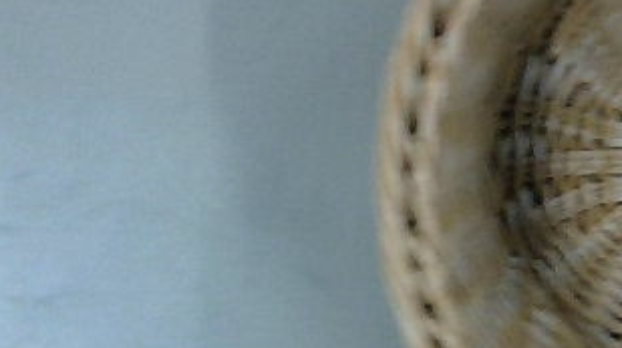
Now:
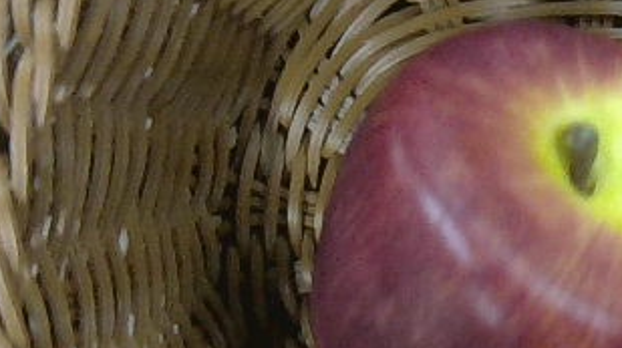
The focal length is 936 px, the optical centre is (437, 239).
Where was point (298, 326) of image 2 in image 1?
[544, 200]
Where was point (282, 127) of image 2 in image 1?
[552, 60]
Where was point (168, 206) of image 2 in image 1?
[481, 98]
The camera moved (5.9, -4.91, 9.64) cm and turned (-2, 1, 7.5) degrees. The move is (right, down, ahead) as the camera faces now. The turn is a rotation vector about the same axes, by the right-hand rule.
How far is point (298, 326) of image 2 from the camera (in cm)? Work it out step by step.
Same point in image 1: (544, 200)
Lens distortion: small
With the camera's turn undone = (544, 200) rotated by (2, -1, -7.5) degrees = (520, 155)
Disparity in x = 520 − 298 = 222 px
Pixels from centre = 520 − 437 = 83 px
Depth = (focal length × move right − pixels from centre × move ahead) ÷ disparity = (936 × 5.9 − 83 × 9.64) ÷ 222 = (5522.4 − 800.12) ÷ 222 = 4722.28 ÷ 222 = 21.3 cm
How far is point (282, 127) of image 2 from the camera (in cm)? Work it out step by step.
Same point in image 1: (552, 60)
Lens distortion: small
With the camera's turn undone = (552, 60) rotated by (2, -1, -7.5) degrees = (510, 14)
Disparity in x = 510 − 282 = 228 px
Pixels from centre = 510 − 437 = 73 px
Depth = (focal length × move right − pixels from centre × move ahead) ÷ disparity = (936 × 5.9 − 73 × 9.64) ÷ 228 = (5522.4 − 703.72) ÷ 228 = 4818.68 ÷ 228 = 21.1 cm
